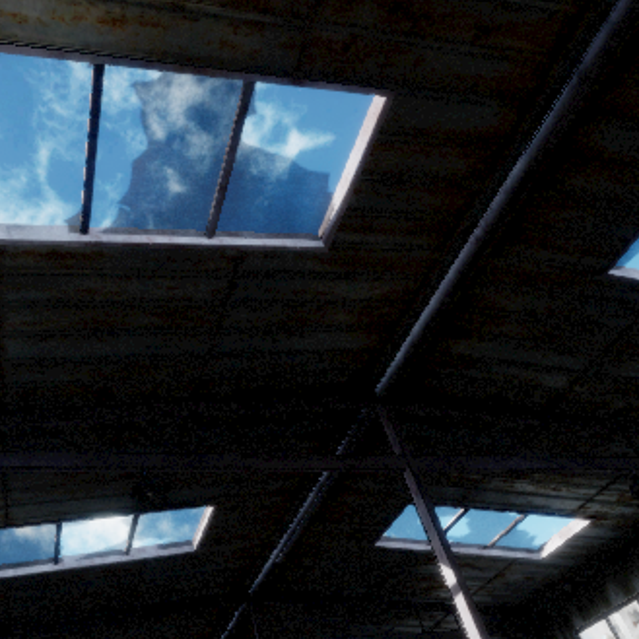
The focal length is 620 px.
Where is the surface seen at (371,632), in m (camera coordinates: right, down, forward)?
(1.43, 9.27, 18.30)

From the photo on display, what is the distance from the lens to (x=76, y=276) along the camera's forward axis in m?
6.72

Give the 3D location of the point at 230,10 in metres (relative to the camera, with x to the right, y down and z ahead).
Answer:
(-0.81, -2.62, 5.49)

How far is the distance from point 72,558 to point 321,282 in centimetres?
791

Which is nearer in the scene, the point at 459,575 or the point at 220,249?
the point at 220,249

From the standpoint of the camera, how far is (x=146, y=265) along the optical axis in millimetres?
6989

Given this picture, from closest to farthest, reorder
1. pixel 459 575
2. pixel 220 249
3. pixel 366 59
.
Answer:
pixel 366 59
pixel 220 249
pixel 459 575

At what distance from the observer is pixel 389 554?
1488cm

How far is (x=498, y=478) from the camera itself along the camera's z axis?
13103 millimetres

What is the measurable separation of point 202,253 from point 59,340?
2.11m

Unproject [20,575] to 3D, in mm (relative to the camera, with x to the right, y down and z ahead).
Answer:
(-5825, 5019, 10921)

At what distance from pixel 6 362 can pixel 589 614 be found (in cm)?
1561

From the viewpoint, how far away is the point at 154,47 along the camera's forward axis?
17.8ft

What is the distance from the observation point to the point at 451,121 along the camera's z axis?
23.8ft

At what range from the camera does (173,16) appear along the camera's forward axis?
5.32 meters

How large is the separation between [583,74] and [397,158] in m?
2.00

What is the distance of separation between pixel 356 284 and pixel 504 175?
2.13m

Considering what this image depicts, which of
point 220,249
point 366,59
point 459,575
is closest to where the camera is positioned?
point 366,59

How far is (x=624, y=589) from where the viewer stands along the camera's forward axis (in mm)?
15776

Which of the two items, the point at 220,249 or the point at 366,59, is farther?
the point at 220,249

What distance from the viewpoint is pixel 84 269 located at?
6684 mm

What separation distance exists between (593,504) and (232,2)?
506 inches
